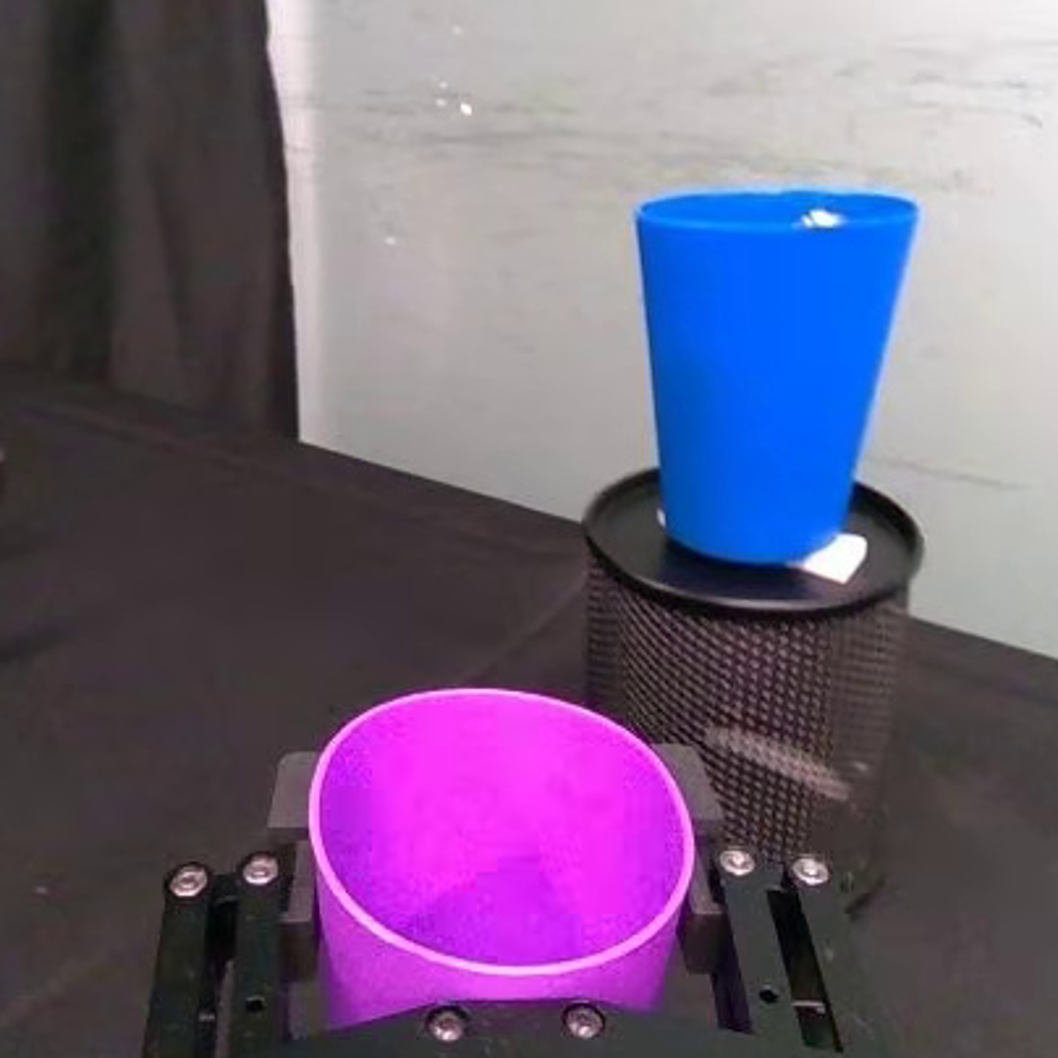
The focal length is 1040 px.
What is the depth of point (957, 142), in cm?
62.1
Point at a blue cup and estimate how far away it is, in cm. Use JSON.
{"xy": [771, 284], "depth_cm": 21.5}
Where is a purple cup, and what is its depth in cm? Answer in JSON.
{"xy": [504, 839], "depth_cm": 16.7}
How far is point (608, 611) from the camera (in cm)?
26.4
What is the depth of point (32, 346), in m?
0.88
